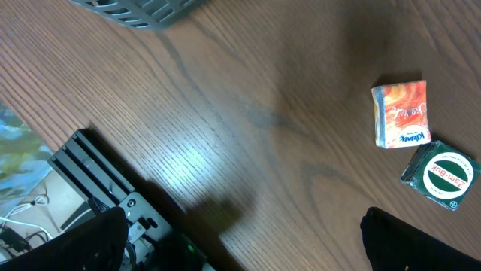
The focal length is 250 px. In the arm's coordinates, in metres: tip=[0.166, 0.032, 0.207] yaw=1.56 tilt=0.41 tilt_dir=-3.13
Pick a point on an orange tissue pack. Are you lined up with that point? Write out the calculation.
Orange tissue pack: at (400, 115)
Where the gripper would land: (243, 153)
Offset right in the picture ≈ 0.176 m
Offset up in the picture ≈ 0.049 m
Picture right, in the arm's axes = (cos(yaw), sin(yaw)) = (cos(1.56), sin(1.56)) = (0.011, 1.000)
Picture up, in the arm's axes = (-sin(yaw), cos(yaw)) = (-1.000, 0.011)
Move = offset right × picture right + offset up × picture up = 0.176 × (0.011, 1.000) + 0.049 × (-1.000, 0.011) = (-0.047, 0.177) m
Target = tip + move = (0.166, 0.032) + (-0.047, 0.177) = (0.119, 0.209) m
Length of the move = √((-0.047)² + 0.177²) = 0.183 m
Lined up (within 0.02 m)? 0.183 ≥ 0.02, so no
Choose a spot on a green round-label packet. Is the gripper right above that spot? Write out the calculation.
Green round-label packet: at (443, 175)
Where the gripper would land: (243, 153)
Offset right in the picture ≈ 0.233 m
Offset up in the picture ≈ -0.019 m
Picture right, in the arm's axes = (cos(yaw), sin(yaw)) = (cos(1.56), sin(1.56)) = (0.011, 1.000)
Picture up, in the arm's axes = (-sin(yaw), cos(yaw)) = (-1.000, 0.011)
Move = offset right × picture right + offset up × picture up = 0.233 × (0.011, 1.000) + (-0.019) × (-1.000, 0.011) = (0.022, 0.233) m
Target = tip + move = (0.166, 0.032) + (0.022, 0.233) = (0.188, 0.265) m
Length of the move = √(0.022² + 0.233²) = 0.234 m
Lined up (within 0.02 m)? 0.234 ≥ 0.02, so no
